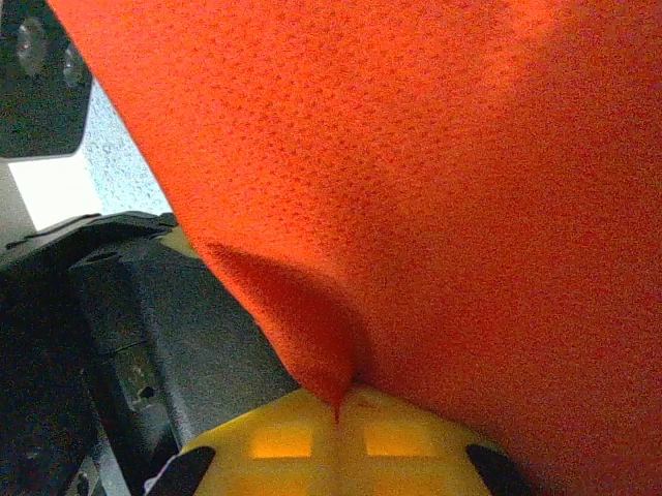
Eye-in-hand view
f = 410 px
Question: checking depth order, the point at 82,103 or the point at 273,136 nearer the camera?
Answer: point at 273,136

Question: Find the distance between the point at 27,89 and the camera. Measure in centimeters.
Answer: 7.4

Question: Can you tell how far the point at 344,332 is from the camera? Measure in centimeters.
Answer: 7.9

